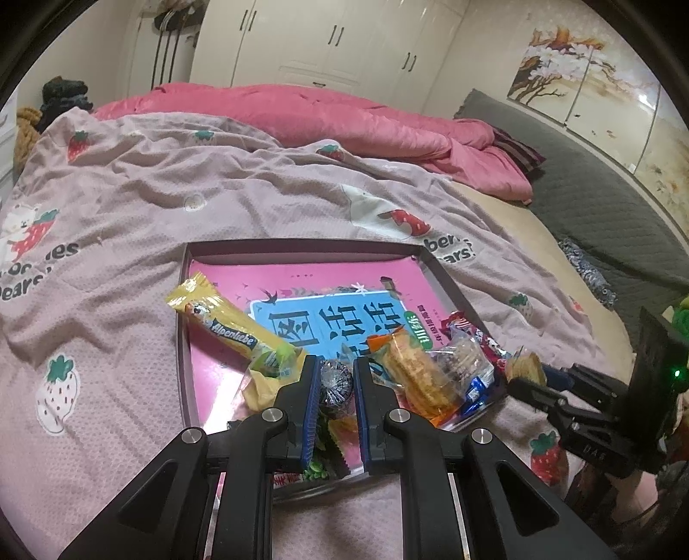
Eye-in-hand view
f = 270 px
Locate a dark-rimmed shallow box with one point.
(302, 248)
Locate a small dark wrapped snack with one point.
(337, 381)
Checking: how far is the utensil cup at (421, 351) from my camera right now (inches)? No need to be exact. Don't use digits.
no utensil cup in view
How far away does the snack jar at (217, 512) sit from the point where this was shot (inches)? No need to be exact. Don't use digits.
no snack jar in view
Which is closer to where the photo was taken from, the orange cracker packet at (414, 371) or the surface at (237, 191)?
the orange cracker packet at (414, 371)
